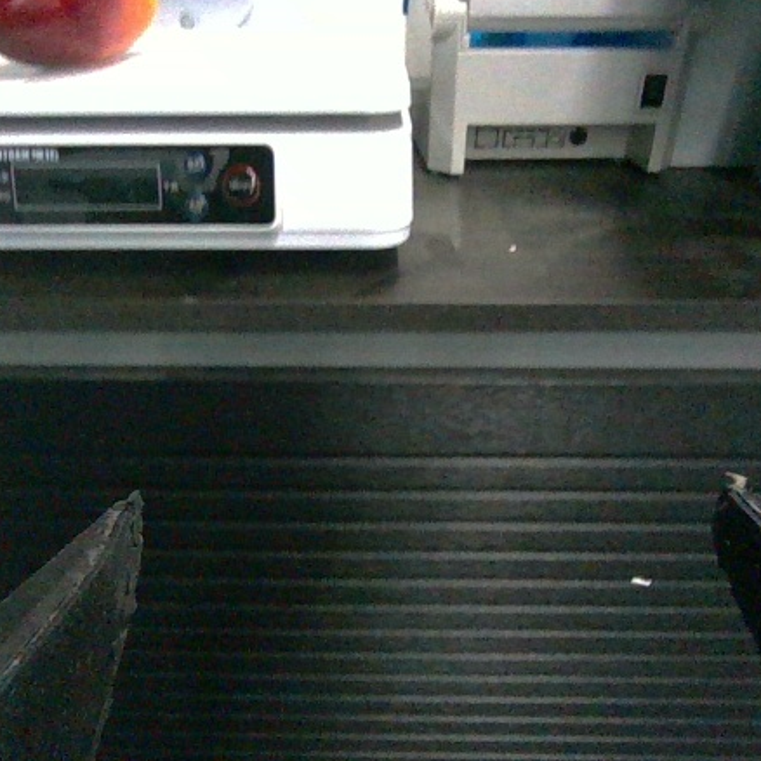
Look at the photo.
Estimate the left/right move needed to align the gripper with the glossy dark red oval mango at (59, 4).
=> 0.153 m to the left
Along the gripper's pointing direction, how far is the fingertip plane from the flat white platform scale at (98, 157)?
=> 0.234 m
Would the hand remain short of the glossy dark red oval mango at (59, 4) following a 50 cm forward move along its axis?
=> no
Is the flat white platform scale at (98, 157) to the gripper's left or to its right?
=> left
